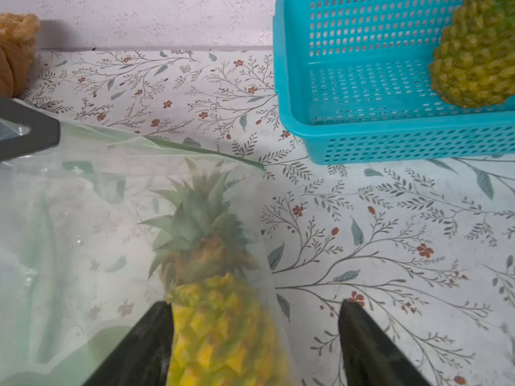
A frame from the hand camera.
### Scanning this image right to left, as in Arabic, would you reach the basket at 356,33 after or before the centre?
A) before
B) after
A)

### Were the pineapple at 511,22 exchanged with an item placed at the very middle of the picture, in which direction, left or right, would the item be carried?
A) right
B) left
A)

